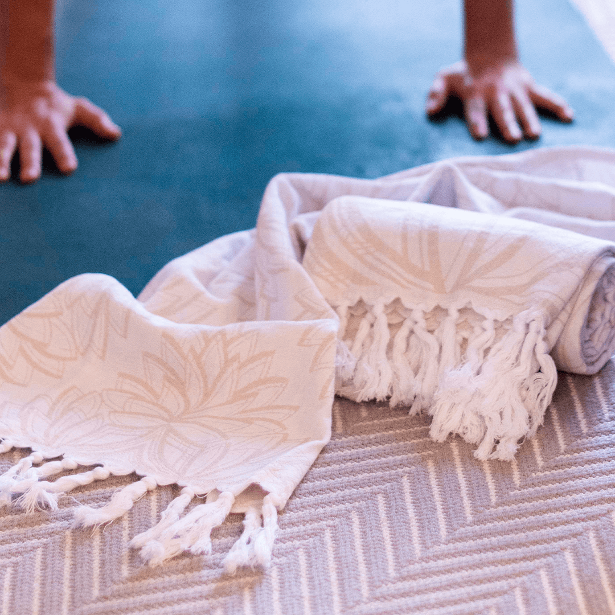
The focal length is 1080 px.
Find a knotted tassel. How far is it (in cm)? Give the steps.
Position in the image: (189, 531)
Edges: (147, 560), (234, 500)
Size in pixels = √((234 − 147)² + (560 − 500)²) = 106 px
Real size ≈ 8.0 cm
Distance from the camera = focal length × real size ÷ size in pixels = 1080 × 8.0 ÷ 106 = 81.5 cm
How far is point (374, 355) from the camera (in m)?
0.929
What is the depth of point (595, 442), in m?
0.877
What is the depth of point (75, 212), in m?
1.179
